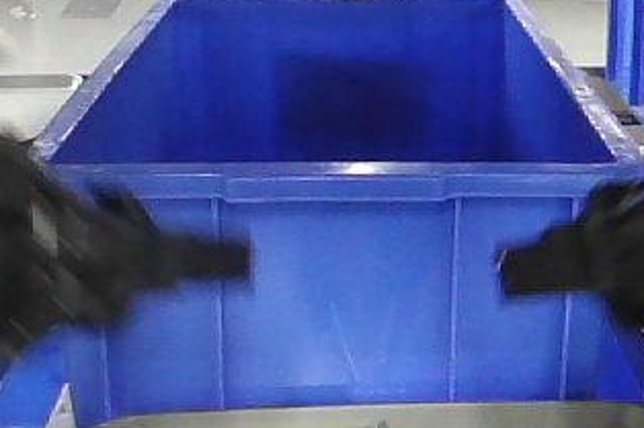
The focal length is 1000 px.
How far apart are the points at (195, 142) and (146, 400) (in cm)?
43.8
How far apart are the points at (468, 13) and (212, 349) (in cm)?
50.1
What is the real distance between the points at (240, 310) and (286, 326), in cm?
2.9
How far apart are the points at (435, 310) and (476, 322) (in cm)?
2.6
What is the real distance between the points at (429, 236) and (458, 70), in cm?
44.9
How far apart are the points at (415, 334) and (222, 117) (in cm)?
47.3
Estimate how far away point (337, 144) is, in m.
1.028
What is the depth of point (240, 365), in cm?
60.3
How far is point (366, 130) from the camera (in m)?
1.030
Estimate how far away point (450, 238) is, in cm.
58.2
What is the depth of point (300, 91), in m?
1.012
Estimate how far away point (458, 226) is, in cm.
57.9
